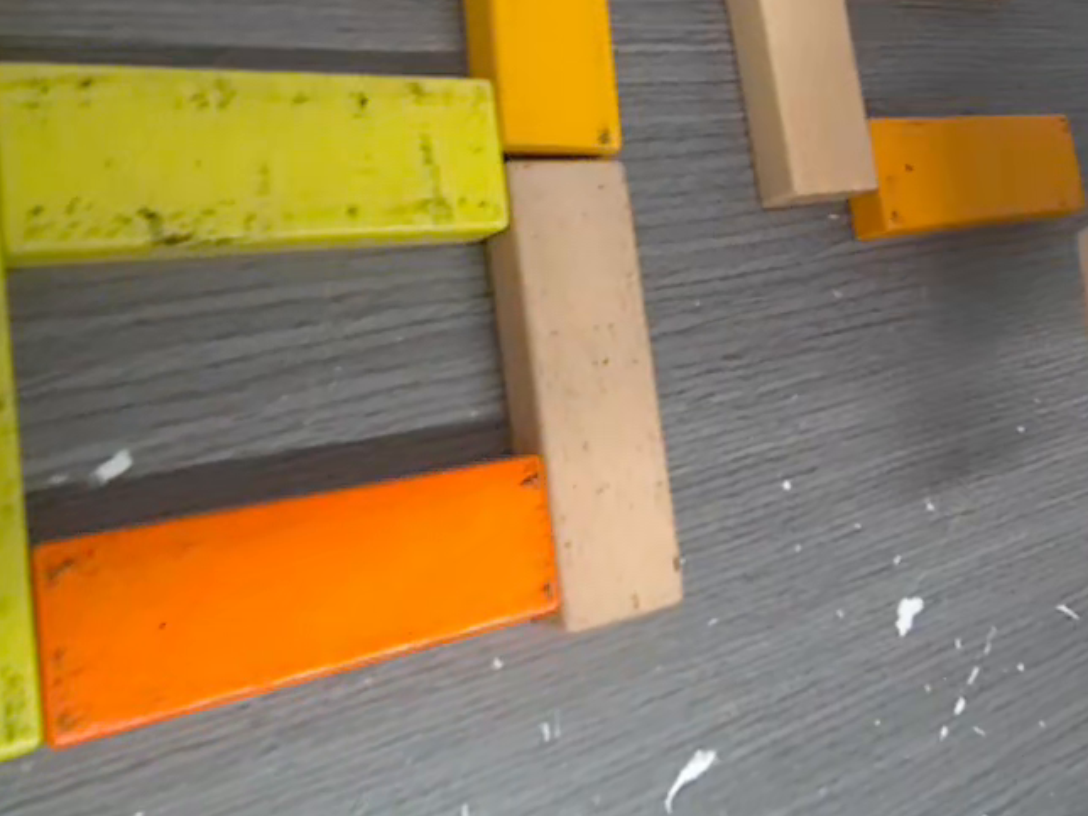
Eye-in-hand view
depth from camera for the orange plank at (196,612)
184 millimeters
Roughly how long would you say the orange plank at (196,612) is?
88 millimeters
